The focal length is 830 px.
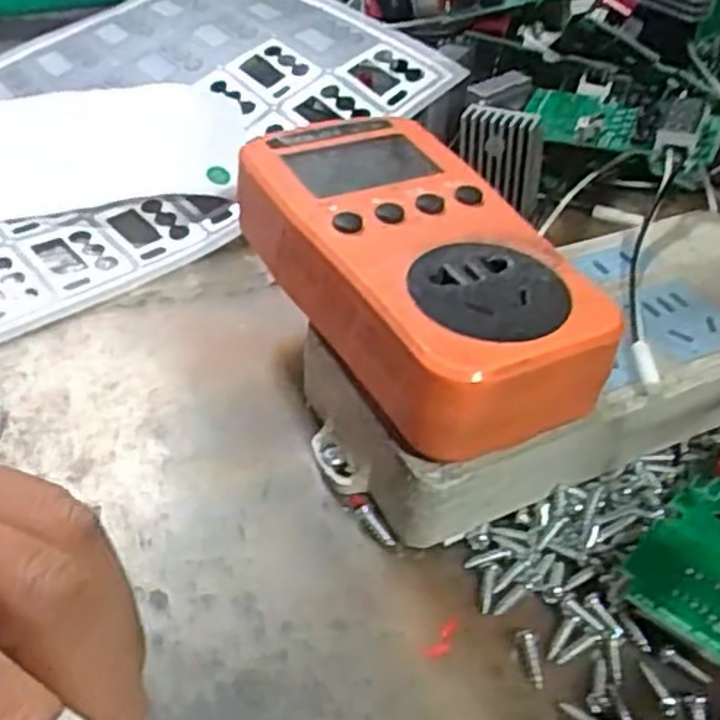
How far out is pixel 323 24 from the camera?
0.389m

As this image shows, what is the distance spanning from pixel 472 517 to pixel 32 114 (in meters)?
0.256

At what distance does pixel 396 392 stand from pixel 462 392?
2.2cm

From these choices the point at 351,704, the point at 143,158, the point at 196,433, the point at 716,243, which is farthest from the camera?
the point at 143,158

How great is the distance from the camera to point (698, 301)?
0.275 metres

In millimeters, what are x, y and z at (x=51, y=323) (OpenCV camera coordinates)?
(-107, -13, 284)

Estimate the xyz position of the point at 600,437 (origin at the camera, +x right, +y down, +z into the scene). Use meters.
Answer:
(0.069, 0.022, 0.239)

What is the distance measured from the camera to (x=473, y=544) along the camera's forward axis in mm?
237

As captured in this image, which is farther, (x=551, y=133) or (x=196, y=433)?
(x=551, y=133)

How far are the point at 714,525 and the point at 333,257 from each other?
131mm

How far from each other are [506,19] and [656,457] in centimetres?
22.2

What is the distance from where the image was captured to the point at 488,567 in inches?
8.99

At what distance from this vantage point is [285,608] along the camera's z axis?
21.8cm

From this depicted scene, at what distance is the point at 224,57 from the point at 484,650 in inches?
11.31

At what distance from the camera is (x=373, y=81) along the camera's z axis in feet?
1.190

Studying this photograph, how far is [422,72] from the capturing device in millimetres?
357

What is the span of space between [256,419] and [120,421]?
0.042 metres

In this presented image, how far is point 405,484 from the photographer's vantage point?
0.218 metres

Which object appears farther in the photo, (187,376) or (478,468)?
(187,376)

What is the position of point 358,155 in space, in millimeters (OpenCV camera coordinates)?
(0, -65, 261)

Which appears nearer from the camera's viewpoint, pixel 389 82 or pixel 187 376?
pixel 187 376

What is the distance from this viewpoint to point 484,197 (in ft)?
0.804

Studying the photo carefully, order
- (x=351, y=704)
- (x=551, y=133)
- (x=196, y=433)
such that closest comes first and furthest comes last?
(x=351, y=704) → (x=196, y=433) → (x=551, y=133)
